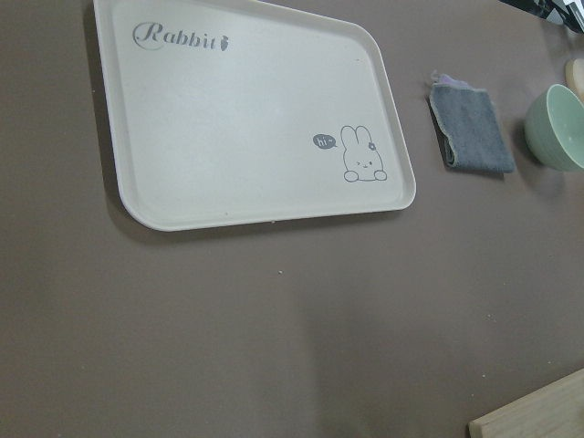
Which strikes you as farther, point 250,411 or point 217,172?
point 217,172

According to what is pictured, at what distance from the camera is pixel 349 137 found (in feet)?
1.455

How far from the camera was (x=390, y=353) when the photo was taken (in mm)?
399

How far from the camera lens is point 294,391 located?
0.339 metres

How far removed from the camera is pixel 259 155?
0.379 metres

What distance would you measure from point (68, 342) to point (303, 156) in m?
0.247

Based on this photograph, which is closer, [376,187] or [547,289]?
[376,187]

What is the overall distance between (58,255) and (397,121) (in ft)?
1.196

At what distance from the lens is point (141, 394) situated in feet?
0.925

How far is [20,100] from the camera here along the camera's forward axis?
0.289m

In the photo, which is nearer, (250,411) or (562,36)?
(250,411)

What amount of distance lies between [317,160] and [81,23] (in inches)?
8.88

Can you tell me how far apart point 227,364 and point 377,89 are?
1.119 ft

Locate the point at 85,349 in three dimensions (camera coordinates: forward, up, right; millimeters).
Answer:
(271, -82, -133)

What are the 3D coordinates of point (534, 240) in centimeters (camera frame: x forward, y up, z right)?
(57.9, -2.6, 33.0)

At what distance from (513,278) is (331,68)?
0.341 metres

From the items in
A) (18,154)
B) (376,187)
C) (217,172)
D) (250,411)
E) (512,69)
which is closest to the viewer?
(18,154)

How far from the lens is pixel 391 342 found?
0.404m

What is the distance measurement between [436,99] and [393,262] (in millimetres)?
236

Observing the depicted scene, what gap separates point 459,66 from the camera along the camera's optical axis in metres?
0.595

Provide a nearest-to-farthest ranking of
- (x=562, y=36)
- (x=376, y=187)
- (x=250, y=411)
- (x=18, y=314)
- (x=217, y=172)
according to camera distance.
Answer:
(x=18, y=314) → (x=250, y=411) → (x=217, y=172) → (x=376, y=187) → (x=562, y=36)

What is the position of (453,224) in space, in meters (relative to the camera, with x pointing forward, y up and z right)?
(0.498, -0.003, 0.188)

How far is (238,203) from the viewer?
1.165 feet
